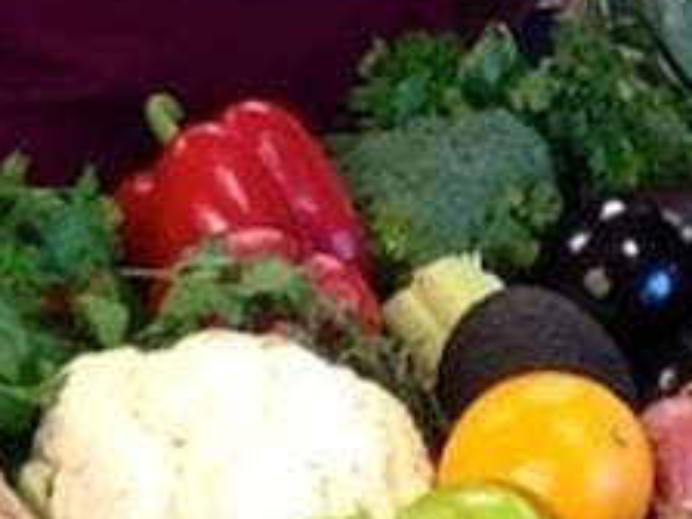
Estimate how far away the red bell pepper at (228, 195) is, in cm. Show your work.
Edges: (117, 197), (354, 198)
Real size: about 8.5 cm
Apparent size = sqrt((354 - 117)^2 + (198 - 197)^2) = 237 px
Focal length: about 5370 px
Distance = focal length * real size / apparent size = 5370 * 8.5 / 237 = 192.6 cm
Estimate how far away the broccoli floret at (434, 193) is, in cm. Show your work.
Edges: (341, 171), (557, 171)
Real size: about 7.9 cm
Apparent size = 557 - 341 = 216 px
Distance = focal length * real size / apparent size = 5370 * 7.9 / 216 = 196.4 cm
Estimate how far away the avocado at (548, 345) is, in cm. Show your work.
Edges: (434, 378), (635, 379)
Real size: about 6.9 cm
Apparent size = sqrt((635 - 434)^2 + (379 - 378)^2) = 201 px
Distance = focal length * real size / apparent size = 5370 * 6.9 / 201 = 184.3 cm
